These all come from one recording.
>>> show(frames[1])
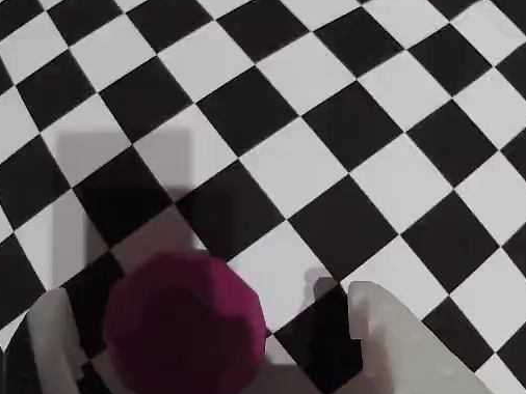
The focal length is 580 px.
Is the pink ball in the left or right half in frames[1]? Left.
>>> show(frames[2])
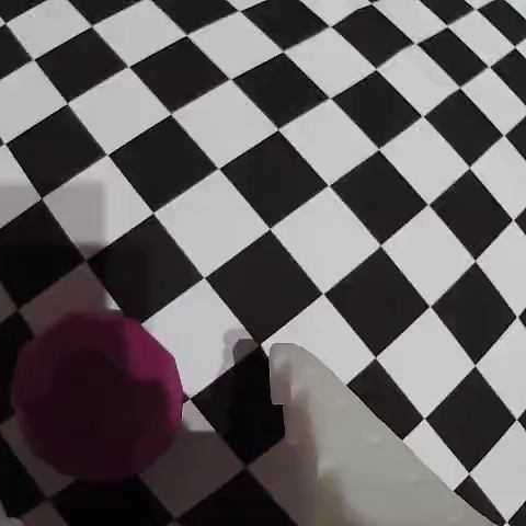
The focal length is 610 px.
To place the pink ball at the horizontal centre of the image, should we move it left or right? Right.
